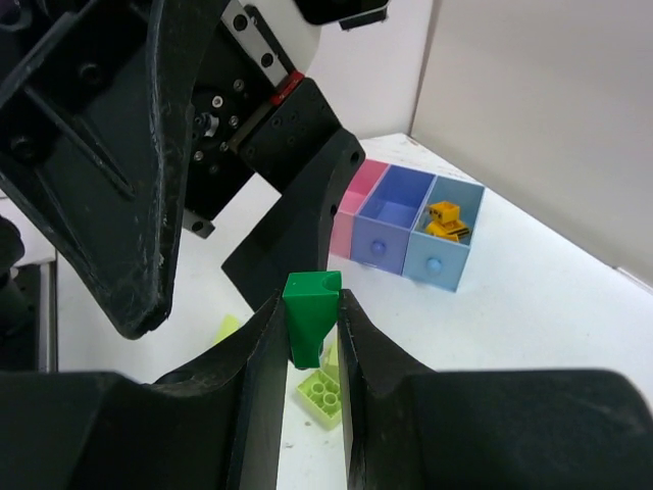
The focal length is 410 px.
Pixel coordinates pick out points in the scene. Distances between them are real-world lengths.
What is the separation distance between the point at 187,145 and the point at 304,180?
0.098 m

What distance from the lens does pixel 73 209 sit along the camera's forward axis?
11.6 cm

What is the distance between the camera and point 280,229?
0.204 m

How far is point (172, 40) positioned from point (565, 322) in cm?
52.6

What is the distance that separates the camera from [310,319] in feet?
0.454

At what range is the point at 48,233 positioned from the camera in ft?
0.365

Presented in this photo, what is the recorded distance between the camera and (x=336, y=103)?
814 millimetres

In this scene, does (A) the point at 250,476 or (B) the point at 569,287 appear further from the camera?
(B) the point at 569,287

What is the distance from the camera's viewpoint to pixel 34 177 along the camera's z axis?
0.122 m

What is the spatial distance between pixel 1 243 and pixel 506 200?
712 mm

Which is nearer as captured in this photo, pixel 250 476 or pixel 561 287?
pixel 250 476

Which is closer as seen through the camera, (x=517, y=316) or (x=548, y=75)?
(x=517, y=316)

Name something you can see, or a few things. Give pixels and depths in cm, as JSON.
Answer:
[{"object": "dark green brick", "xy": [311, 317], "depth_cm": 13.8}, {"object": "lime brick", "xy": [324, 392], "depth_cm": 38.3}]

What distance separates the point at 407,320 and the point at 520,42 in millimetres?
494

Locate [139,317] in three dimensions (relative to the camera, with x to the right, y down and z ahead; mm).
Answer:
(-46, 17, 97)

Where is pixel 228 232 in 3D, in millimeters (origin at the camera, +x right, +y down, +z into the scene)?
(-150, -23, 604)

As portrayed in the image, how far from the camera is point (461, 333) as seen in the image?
47.0 cm

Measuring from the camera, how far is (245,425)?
6.6 cm
